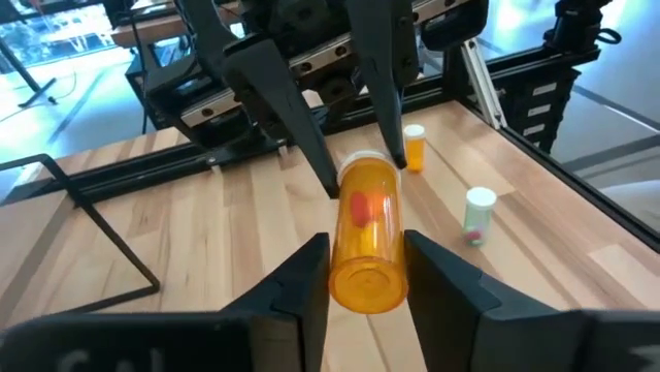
[request] Would you say the white cap at pixel (x=482, y=196) or the orange bottle at pixel (x=367, y=272) is farther from the camera?
[reply] It would be the white cap.
